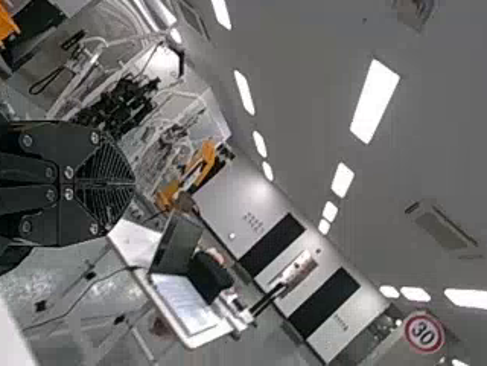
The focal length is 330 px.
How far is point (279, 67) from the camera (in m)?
4.298
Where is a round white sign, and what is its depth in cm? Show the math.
Location: (423, 330)
Edge pixels: (405, 333), (443, 333)
Span in pixels = 443 - 405 = 38 px
Actual span ≈ 46.2 cm
Distance = focal length * actual span / span in pixels = 330 * 46.2 / 38 = 401.2 cm
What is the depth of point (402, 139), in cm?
324.6
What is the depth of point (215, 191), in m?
9.163
